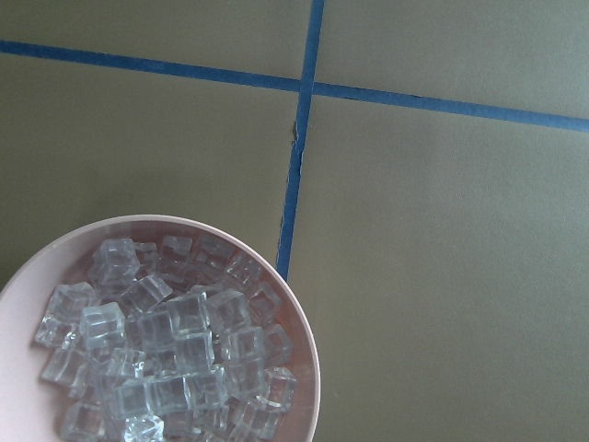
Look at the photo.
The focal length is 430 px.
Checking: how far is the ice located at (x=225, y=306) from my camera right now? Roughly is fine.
It's 11 inches away.
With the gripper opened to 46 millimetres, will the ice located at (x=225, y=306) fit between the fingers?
Yes
